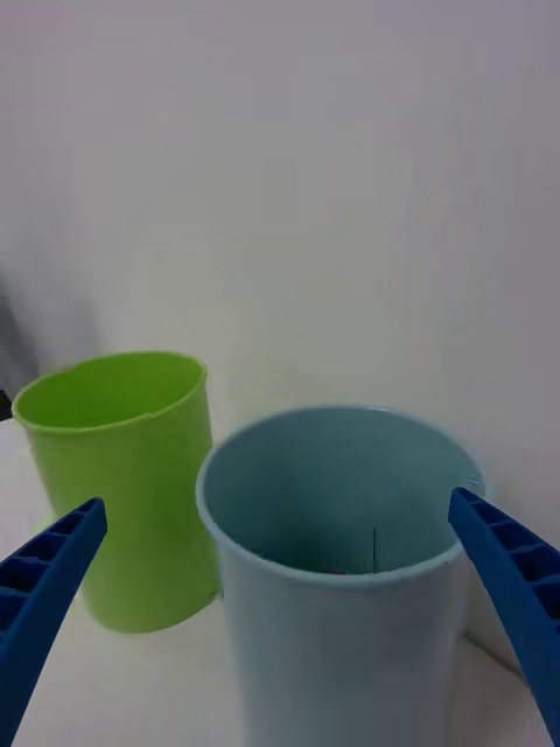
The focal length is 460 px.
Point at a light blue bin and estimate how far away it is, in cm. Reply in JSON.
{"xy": [337, 584], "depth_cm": 19.3}
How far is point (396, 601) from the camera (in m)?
0.201
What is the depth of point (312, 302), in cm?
44.1
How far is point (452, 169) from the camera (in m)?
0.300
